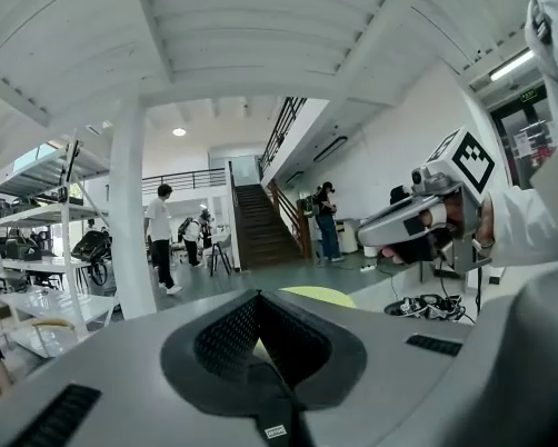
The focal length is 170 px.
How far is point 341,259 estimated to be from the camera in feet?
9.238

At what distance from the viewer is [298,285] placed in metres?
2.029

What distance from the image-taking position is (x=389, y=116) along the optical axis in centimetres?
211.2

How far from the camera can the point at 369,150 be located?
8.903 feet

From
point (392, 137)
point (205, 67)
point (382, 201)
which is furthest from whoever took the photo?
point (382, 201)

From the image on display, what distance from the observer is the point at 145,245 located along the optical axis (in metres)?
1.207

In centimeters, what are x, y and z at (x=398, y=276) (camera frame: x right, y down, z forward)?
(137.5, 62.3, 172.0)

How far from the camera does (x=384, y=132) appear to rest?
7.606 feet

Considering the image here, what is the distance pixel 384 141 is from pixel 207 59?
275.3cm

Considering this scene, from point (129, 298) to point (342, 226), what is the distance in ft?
11.029

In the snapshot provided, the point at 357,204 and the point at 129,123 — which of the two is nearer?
the point at 129,123

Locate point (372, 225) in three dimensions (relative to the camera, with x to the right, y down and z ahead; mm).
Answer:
(102, 3, 173)

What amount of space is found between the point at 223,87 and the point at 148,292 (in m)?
2.007

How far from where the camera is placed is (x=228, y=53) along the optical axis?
1034 millimetres

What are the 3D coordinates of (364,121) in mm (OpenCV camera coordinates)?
(1615, -1833, 2627)

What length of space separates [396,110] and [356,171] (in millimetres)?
1385

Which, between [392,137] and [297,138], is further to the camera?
[297,138]

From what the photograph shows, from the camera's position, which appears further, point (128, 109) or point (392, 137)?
point (392, 137)

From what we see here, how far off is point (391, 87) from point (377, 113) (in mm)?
649

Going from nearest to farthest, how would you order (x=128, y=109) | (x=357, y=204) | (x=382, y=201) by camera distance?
1. (x=128, y=109)
2. (x=382, y=201)
3. (x=357, y=204)

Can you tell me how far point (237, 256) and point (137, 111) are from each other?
8.386 feet

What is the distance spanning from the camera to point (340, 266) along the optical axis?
8.156 feet

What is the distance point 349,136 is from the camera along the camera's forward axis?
309.3 centimetres
